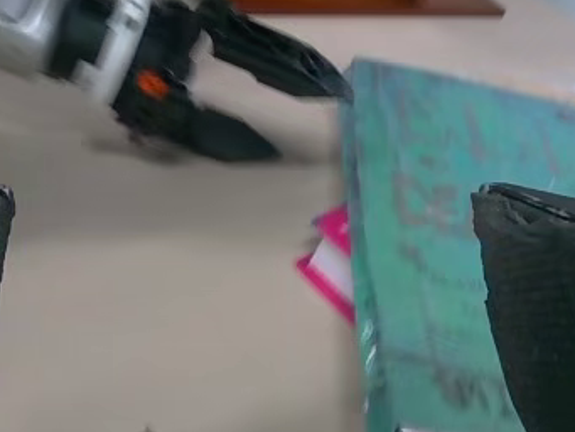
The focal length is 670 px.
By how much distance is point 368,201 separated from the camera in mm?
310

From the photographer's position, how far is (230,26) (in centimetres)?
32.6

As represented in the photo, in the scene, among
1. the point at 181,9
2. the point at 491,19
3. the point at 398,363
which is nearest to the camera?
the point at 398,363

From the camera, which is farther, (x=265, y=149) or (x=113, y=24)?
(x=265, y=149)

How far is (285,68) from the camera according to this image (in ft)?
1.086

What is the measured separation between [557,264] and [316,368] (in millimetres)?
211

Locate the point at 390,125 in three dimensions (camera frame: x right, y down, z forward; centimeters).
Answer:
(5.3, -4.8, 35.9)

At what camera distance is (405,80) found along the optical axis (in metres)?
0.393

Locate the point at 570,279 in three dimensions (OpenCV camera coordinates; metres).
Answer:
(0.032, 0.007, 0.082)

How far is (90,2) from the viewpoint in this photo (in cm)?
28.9

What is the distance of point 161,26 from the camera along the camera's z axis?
29.9 cm

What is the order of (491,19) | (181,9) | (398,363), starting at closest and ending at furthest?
(398,363) < (181,9) < (491,19)

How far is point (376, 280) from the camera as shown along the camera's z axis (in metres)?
0.274

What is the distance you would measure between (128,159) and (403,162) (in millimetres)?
138

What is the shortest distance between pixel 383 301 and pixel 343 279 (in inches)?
1.87

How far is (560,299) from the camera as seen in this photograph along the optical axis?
0.084 metres

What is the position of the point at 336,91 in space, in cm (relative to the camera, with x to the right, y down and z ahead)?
(2.5, -6.4, 34.3)

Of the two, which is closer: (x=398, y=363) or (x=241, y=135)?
(x=398, y=363)

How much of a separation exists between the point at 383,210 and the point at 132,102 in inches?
4.88

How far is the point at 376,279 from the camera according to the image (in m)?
0.274

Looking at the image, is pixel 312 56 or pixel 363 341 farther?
pixel 312 56

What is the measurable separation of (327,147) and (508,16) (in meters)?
0.338

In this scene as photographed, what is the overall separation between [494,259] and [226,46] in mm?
249
